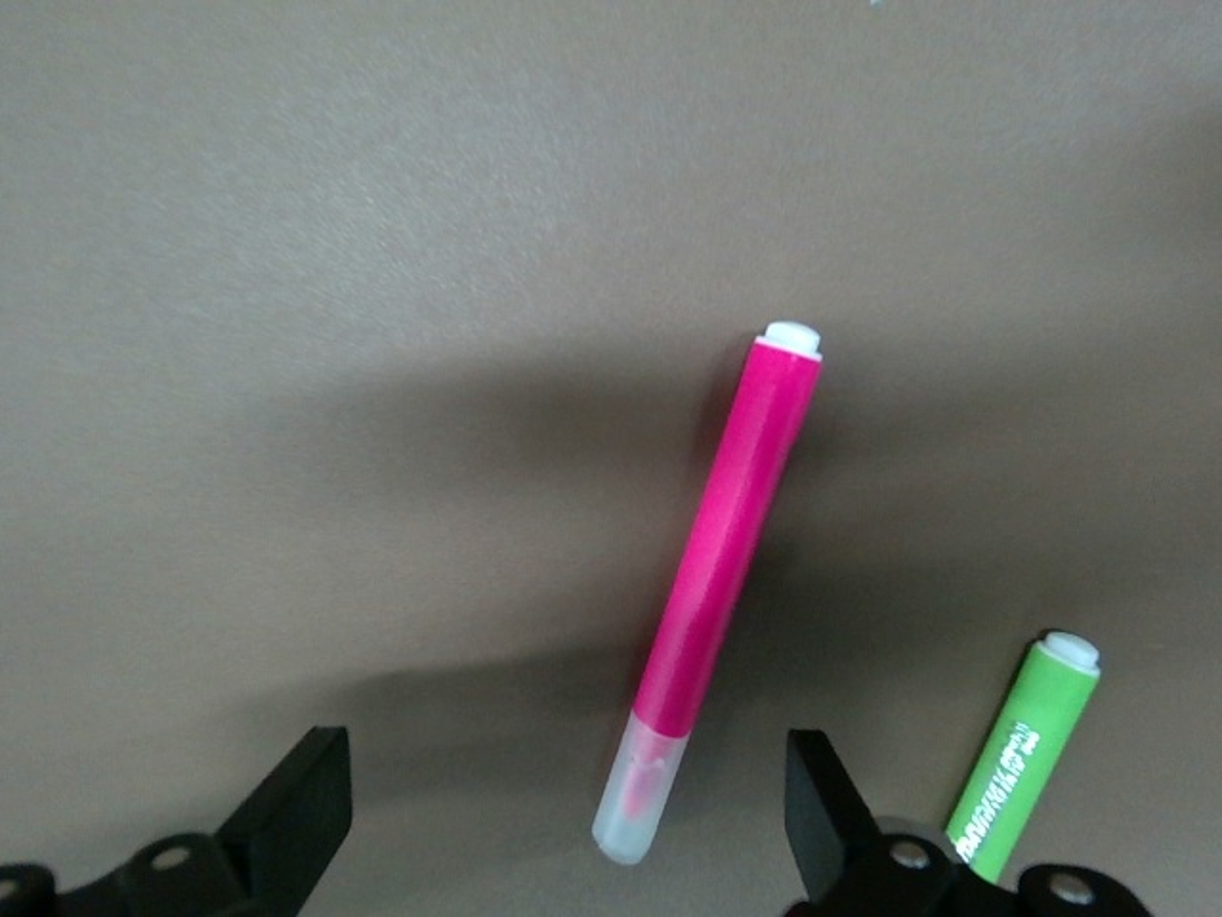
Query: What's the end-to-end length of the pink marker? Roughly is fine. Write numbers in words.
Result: five inches
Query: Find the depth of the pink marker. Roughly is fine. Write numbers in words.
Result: six inches
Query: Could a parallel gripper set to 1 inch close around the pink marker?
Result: yes
